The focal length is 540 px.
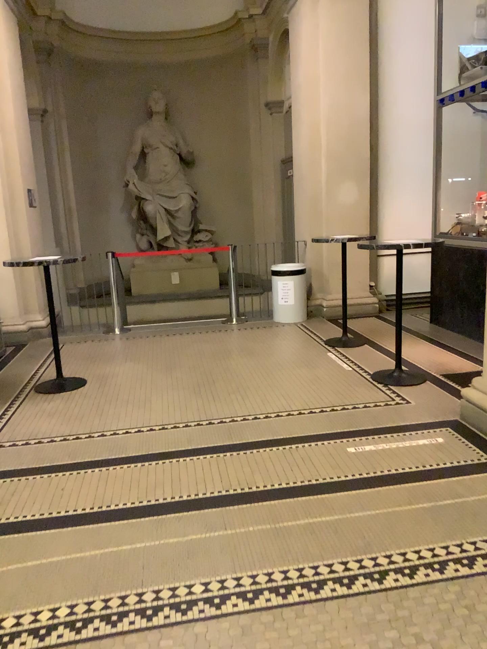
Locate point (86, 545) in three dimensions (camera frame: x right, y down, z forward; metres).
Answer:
(-0.69, 1.00, 2.37)

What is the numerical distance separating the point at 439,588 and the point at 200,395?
2492 mm

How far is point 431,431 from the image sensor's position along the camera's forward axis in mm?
3361

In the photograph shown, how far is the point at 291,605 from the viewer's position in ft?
6.36

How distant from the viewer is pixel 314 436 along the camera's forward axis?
338cm

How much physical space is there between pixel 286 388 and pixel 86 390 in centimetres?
165

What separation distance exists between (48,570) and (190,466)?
1005 mm

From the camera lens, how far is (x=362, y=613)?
188cm

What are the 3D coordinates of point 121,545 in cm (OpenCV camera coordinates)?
(-53, 100, 235)

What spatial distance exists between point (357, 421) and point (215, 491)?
1241 millimetres

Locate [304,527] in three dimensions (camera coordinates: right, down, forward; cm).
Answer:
(28, 94, 241)

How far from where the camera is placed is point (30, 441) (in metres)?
3.49

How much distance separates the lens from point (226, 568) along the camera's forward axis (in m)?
2.16

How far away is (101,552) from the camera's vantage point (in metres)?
2.31

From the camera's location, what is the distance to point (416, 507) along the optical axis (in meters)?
2.53

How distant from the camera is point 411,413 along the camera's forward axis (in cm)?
365

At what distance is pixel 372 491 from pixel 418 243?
223cm
